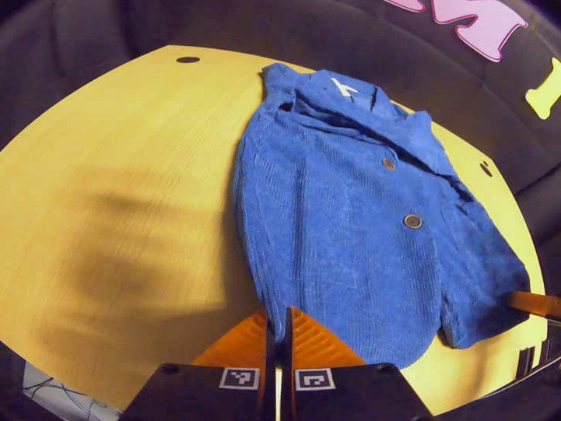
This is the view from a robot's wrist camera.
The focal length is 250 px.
Q: Which has the lower depth value, the spot at (x=418, y=358) or the blue corduroy jacket @ (x=341, y=212)?
A. the blue corduroy jacket @ (x=341, y=212) B. the spot at (x=418, y=358)
A: B. the spot at (x=418, y=358)
Q: Camera-to-small white tag @ (x=341, y=87) range?
A. 0.241 m B. 0.494 m
A: B. 0.494 m
Q: depth from camera for the spot at (x=460, y=143)
A. 0.384 m B. 0.579 m
A: B. 0.579 m
